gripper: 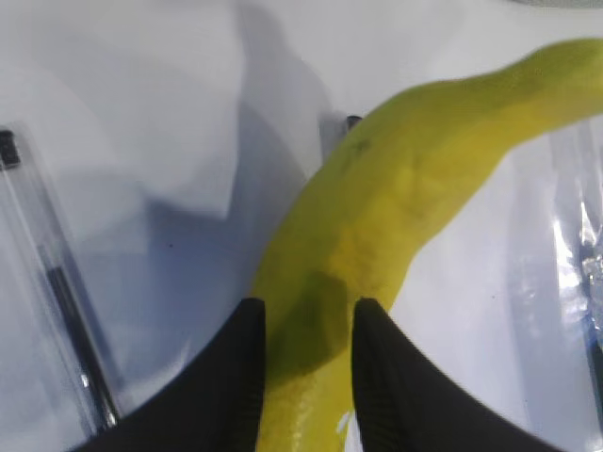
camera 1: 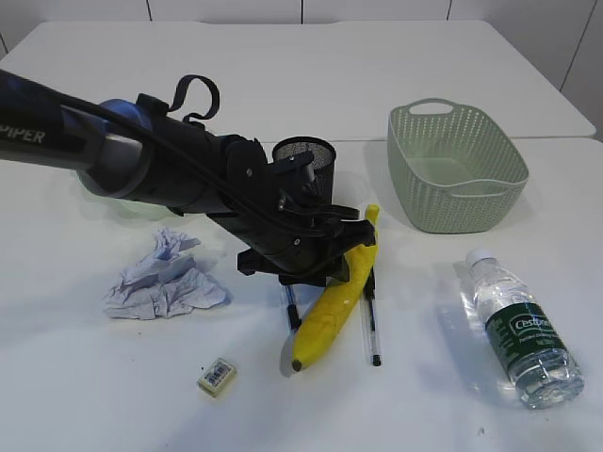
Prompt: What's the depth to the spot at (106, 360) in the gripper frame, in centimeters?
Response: 12.9 cm.

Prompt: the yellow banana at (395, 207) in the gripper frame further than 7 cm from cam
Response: Yes.

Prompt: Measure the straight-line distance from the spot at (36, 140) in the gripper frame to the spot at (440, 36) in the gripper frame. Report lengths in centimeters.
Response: 15.1 cm.

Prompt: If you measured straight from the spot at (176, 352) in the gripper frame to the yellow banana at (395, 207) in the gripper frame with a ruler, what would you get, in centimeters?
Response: 7.8 cm.

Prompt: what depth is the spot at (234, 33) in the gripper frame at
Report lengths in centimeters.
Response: 14.8 cm.

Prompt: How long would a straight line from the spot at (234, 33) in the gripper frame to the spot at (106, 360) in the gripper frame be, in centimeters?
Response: 10.4 cm.

